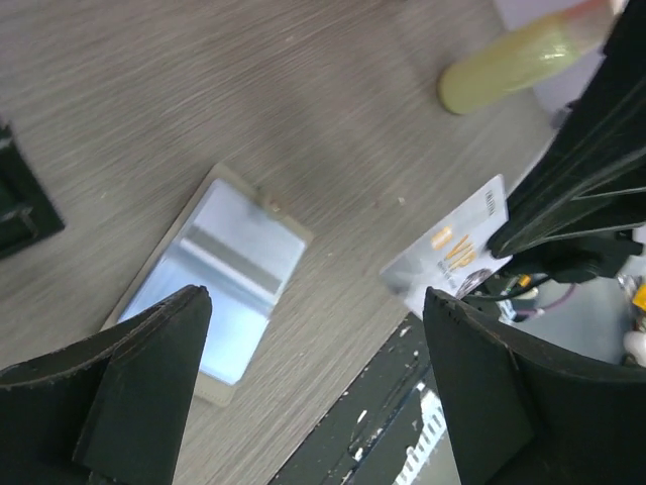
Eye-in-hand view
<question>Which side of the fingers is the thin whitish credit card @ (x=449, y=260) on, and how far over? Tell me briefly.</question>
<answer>Roughly 5.3cm to the right.</answer>
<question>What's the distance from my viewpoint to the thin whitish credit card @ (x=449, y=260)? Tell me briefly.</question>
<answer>That's 15.6cm.</answer>
